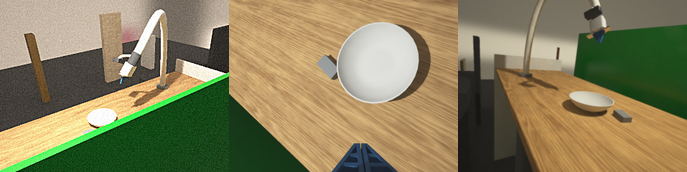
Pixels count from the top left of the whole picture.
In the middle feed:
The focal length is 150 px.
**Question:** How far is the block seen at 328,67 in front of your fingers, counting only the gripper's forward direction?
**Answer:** 30.6 cm

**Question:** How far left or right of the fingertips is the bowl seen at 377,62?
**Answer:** right 6.3 cm

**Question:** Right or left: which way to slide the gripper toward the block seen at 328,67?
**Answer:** left

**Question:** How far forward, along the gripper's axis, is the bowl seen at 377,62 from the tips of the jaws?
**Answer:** 27.3 cm

